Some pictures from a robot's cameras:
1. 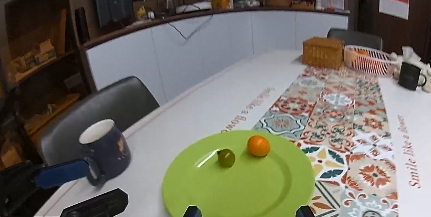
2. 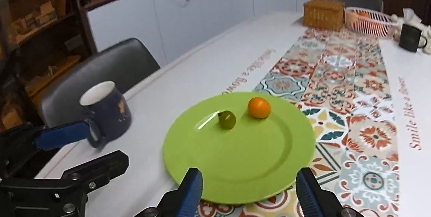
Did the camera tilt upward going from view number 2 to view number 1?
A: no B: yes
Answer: B: yes
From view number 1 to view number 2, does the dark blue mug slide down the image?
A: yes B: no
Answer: B: no
